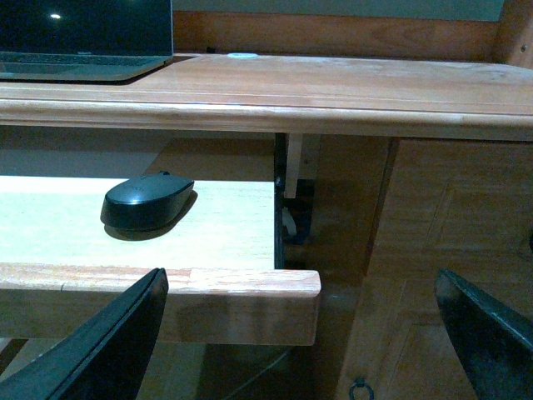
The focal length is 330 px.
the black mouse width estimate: 2.6 in
